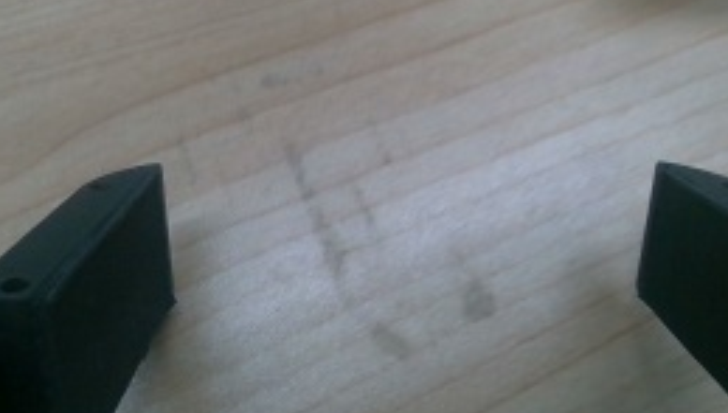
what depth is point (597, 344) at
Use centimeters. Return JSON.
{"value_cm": 11.5}
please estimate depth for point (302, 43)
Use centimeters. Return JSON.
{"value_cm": 12.9}
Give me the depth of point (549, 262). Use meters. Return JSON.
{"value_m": 0.119}
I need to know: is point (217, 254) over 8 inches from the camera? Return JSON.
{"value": false}
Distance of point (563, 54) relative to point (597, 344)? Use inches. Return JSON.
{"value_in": 2.3}
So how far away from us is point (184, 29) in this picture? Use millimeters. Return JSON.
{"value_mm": 130}
